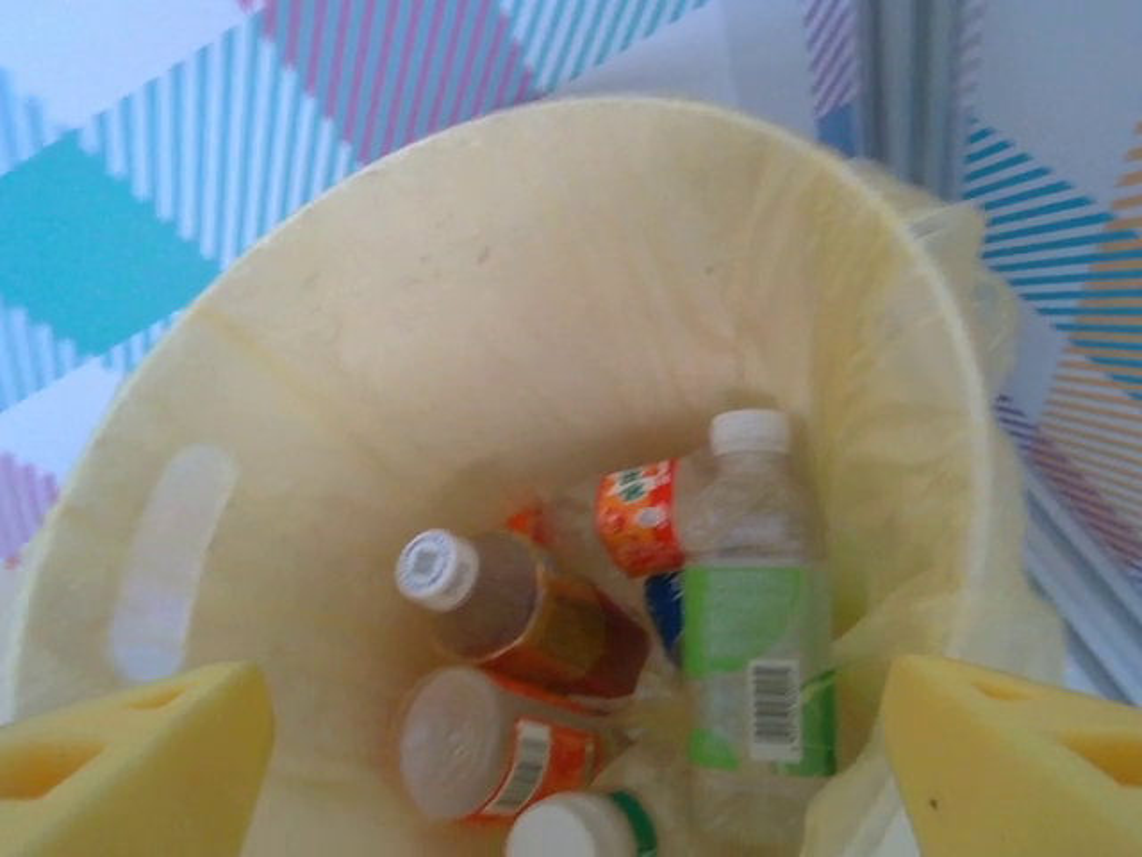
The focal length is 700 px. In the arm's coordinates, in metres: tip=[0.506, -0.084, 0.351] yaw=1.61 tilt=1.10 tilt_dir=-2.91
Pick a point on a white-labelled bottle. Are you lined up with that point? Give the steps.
White-labelled bottle: pixel (489, 745)
Going straight down, the gripper lands at: (763, 829)
Gap right in the picture ≈ -0.100 m
Gap up in the picture ≈ 0.031 m
Picture right, in the arm's axes = (cos(yaw), sin(yaw)) = (cos(1.61), sin(1.61)) = (-0.039, 0.999)
Picture up, in the arm's axes = (-sin(yaw), cos(yaw)) = (-0.999, -0.039)
Move = gap right × picture right + gap up × picture up = -0.100 × (-0.039, 0.999) + 0.031 × (-0.999, -0.039) = (-0.027, -0.101) m
Target = tip + move = (0.506, -0.084) + (-0.027, -0.101) = (0.479, -0.185) m
Length of the move = √((-0.027)² + (-0.101)²) = 0.105 m
Lined up (within 0.02 m)? 0.105 ≥ 0.02, so no
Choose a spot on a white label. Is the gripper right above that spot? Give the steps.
White label: pixel (775, 679)
Going straight down, the gripper lands at: (763, 829)
Gap right in the picture ≈ 0.014 m
Gap up in the picture ≈ 0.045 m
Picture right, in the arm's axes = (cos(yaw), sin(yaw)) = (cos(1.61), sin(1.61)) = (-0.039, 0.999)
Picture up, in the arm's axes = (-sin(yaw), cos(yaw)) = (-0.999, -0.039)
Move = gap right × picture right + gap up × picture up = 0.014 × (-0.039, 0.999) + 0.045 × (-0.999, -0.039) = (-0.046, 0.012) m
Target = tip + move = (0.506, -0.084) + (-0.046, 0.012) = (0.460, -0.072) m
Length of the move = √((-0.046)² + 0.012²) = 0.048 m
Lined up (within 0.02 m)? 0.048 ≥ 0.02, so no
